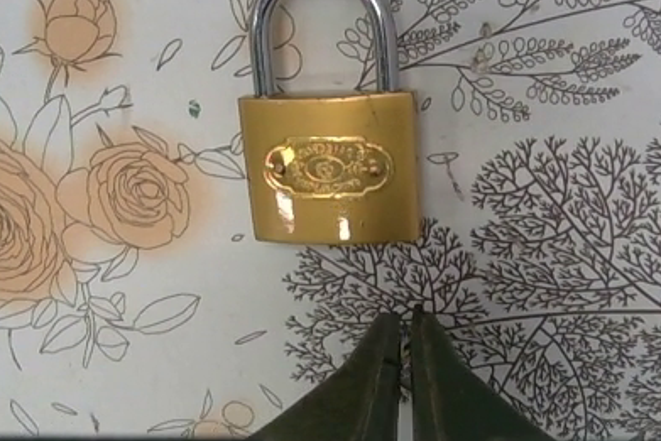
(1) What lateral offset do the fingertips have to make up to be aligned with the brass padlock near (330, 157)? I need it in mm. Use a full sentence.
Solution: Measured left/right from the fingertips, the brass padlock near (330, 157) sits 15 millimeters left.
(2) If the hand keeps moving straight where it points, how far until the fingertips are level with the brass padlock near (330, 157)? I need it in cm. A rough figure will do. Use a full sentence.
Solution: The forward offset of the brass padlock near (330, 157) from the gripper's fingertips along the gripper's pointing direction is 2 centimeters.
